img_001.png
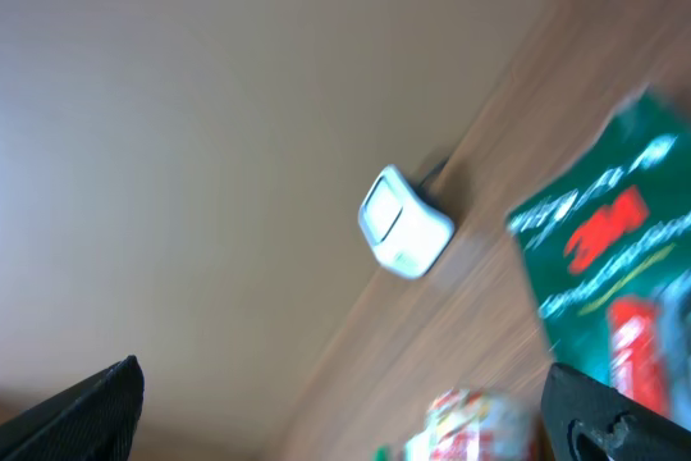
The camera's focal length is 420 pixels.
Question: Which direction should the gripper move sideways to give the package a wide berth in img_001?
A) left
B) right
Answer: A

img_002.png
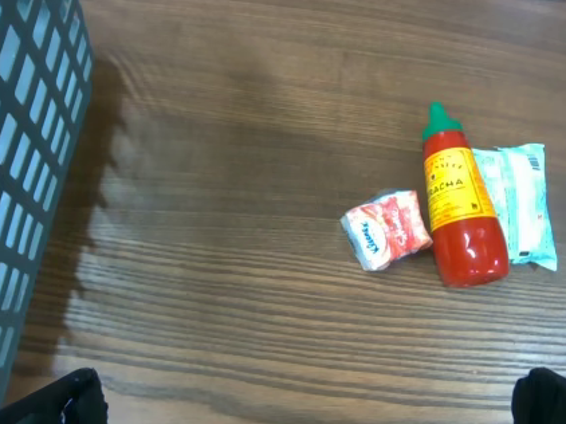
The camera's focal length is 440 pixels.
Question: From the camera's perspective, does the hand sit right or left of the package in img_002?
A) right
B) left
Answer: B

